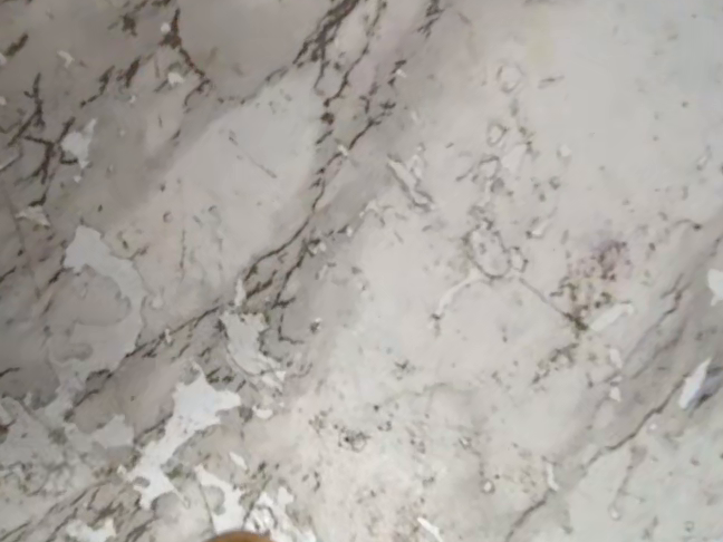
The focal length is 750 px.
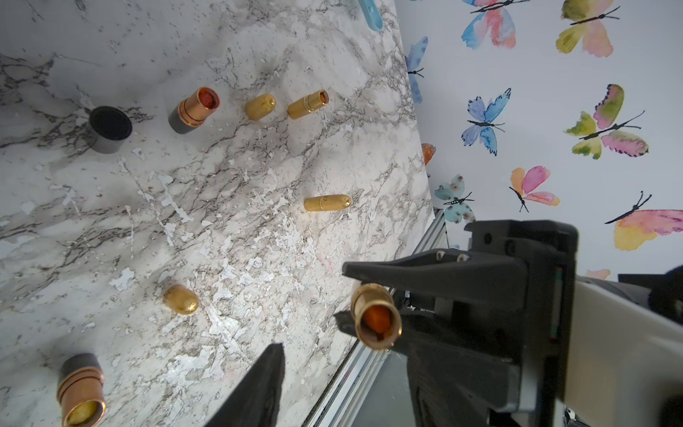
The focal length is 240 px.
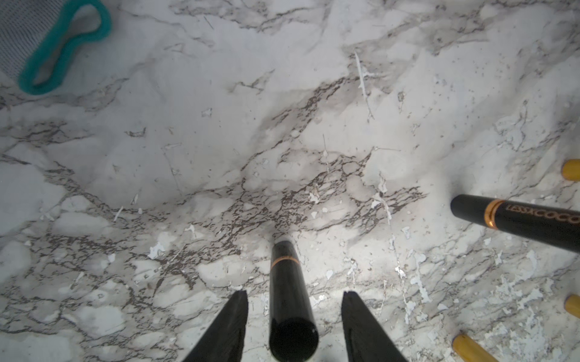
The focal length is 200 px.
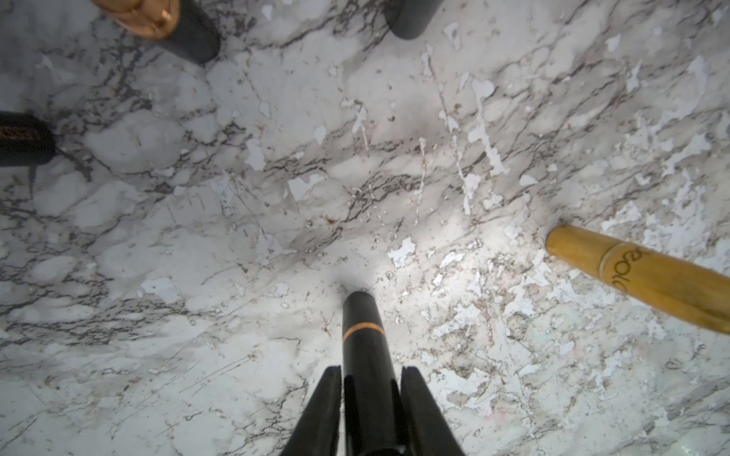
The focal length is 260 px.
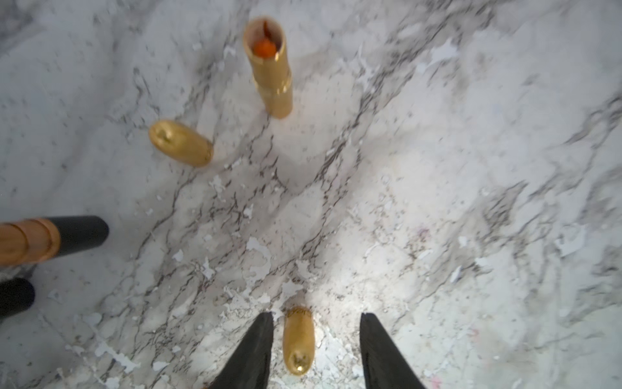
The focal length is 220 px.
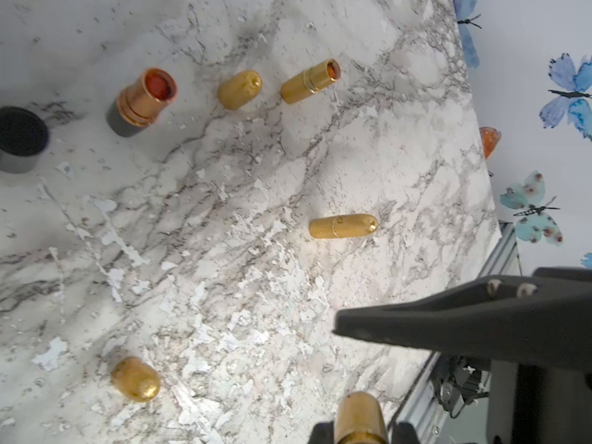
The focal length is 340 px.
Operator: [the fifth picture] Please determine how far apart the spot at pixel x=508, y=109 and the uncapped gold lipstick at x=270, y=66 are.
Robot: 164 millimetres
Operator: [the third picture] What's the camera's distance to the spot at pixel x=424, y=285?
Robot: 171 millimetres
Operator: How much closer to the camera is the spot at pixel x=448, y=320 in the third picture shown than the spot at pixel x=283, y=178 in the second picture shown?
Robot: 124 millimetres
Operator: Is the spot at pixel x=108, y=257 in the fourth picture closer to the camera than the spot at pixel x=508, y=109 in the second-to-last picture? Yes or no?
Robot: Yes
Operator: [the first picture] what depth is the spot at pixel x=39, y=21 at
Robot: 132 millimetres
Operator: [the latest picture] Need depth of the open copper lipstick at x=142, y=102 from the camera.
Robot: 191 millimetres
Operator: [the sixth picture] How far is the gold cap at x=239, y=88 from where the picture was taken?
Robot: 258 millimetres
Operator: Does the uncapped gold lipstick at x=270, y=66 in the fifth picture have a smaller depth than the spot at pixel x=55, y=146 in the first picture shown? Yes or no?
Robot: Yes
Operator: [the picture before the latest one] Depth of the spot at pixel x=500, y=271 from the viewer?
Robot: 150 millimetres
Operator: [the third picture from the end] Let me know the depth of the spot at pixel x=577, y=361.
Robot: 167 millimetres
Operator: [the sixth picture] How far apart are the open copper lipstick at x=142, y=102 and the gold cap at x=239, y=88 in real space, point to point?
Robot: 84 millimetres
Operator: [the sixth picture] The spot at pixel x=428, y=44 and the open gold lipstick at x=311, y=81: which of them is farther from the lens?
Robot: The spot at pixel x=428, y=44
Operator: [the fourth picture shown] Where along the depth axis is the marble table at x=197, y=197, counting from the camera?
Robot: 119 millimetres
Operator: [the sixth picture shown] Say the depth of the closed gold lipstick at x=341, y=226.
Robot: 287 millimetres
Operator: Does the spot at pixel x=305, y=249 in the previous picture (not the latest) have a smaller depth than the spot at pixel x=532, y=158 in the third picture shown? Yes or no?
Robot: Yes
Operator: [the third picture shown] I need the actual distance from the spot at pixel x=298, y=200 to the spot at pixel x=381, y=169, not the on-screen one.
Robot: 69 millimetres
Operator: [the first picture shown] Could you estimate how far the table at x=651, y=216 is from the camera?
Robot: 182 millimetres
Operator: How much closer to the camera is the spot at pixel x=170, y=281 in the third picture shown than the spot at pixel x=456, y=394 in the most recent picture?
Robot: 290 millimetres
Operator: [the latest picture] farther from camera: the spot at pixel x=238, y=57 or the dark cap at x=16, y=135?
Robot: The spot at pixel x=238, y=57
